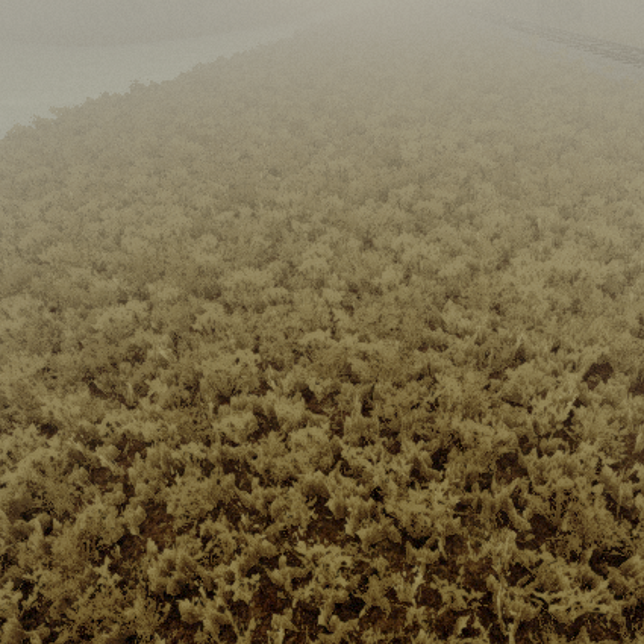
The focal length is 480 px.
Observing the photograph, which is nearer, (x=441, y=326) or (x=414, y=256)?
(x=441, y=326)

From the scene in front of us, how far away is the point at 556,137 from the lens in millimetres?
14397

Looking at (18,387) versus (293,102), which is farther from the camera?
(293,102)

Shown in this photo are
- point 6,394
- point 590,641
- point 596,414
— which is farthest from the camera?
point 6,394

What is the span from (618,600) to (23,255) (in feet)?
39.6

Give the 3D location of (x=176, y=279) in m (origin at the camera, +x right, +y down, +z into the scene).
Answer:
(-2.63, -0.79, 9.19)

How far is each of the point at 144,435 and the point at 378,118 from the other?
562 inches

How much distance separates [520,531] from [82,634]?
4106mm

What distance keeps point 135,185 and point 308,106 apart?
29.2 ft

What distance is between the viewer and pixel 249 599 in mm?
4506

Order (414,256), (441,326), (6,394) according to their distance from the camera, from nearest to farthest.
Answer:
(6,394)
(441,326)
(414,256)

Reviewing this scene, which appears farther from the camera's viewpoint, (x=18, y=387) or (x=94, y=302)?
(x=94, y=302)

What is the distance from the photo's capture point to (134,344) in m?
8.16

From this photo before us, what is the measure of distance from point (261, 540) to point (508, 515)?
2629 mm

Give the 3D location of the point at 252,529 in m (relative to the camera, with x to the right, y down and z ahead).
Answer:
(-0.73, 2.25, 5.38)

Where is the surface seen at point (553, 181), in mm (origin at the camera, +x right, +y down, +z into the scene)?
(5709, -3462, 11379)

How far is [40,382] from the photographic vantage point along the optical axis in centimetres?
699

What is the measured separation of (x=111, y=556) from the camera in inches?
210

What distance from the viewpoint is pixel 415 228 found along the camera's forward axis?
1064 centimetres

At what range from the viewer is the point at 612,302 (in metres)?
7.61

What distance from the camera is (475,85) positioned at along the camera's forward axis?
788 inches

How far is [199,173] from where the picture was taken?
1427 centimetres
